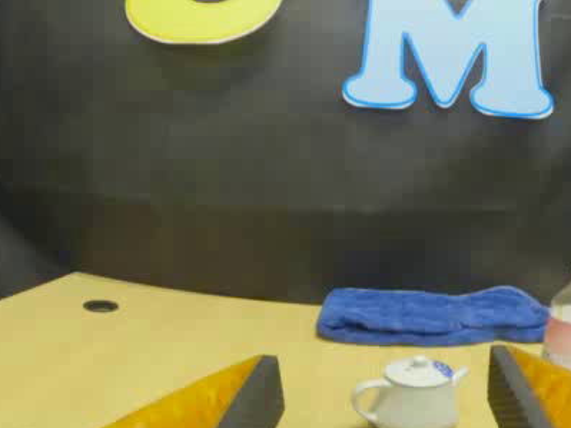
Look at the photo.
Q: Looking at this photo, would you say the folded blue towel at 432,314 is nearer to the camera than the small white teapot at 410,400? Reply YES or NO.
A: NO
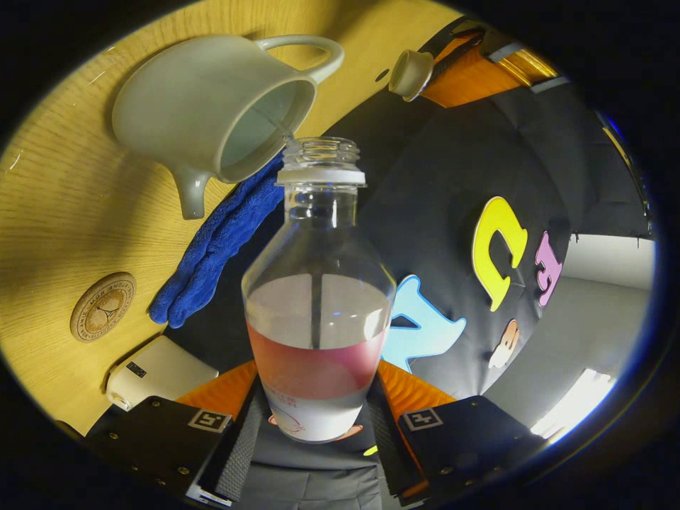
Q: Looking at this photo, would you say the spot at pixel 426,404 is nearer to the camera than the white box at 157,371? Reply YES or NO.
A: YES
